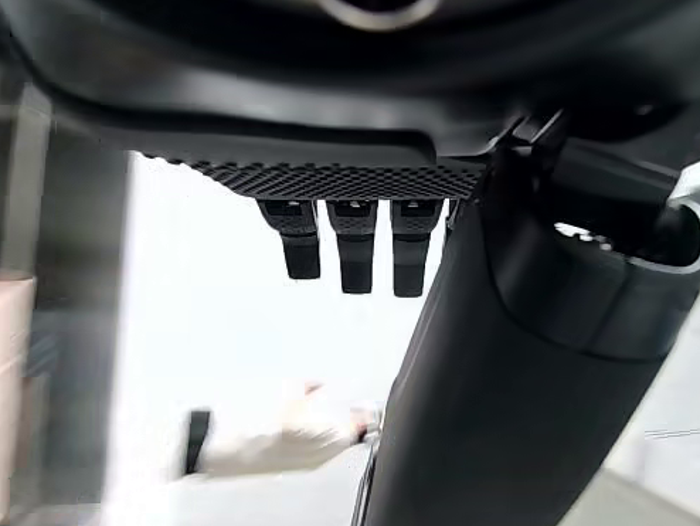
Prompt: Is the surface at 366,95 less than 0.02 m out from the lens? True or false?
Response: False.

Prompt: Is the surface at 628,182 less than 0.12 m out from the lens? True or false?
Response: True.

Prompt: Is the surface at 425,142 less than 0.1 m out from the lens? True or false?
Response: True.

